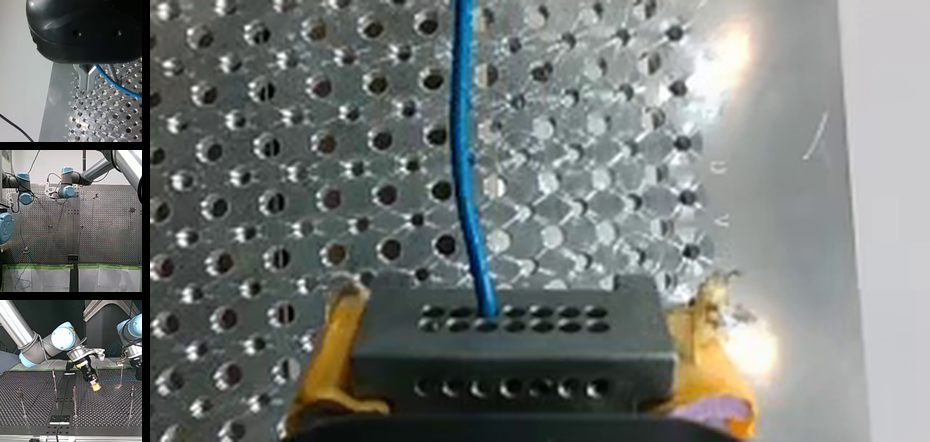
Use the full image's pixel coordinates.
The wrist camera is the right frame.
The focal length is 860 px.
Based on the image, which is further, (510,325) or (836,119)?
(836,119)

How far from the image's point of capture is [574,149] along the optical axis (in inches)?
12.86

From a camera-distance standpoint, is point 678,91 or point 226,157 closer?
point 226,157

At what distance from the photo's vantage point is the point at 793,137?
336 mm

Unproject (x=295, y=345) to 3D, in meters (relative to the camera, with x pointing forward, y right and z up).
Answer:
(0.310, -0.090, -0.045)

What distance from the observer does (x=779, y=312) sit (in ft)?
1.08

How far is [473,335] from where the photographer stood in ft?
0.39

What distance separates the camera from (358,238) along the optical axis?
0.32 meters

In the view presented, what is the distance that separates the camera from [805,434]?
32.6 cm

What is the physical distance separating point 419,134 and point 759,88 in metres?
0.13

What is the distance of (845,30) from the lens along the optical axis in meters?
0.35

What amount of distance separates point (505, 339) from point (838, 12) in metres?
0.28

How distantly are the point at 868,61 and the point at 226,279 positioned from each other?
0.856 ft

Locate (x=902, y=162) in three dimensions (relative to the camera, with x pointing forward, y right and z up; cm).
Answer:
(35.3, 14.4, 2.3)

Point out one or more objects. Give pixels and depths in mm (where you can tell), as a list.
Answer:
- connector [508, 345]: 116 mm
- blue cable [459, 93]

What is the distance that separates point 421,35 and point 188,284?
12.4 centimetres

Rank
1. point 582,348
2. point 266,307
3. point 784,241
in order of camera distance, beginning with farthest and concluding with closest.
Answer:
point 784,241 > point 266,307 > point 582,348

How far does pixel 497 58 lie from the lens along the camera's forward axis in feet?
1.07
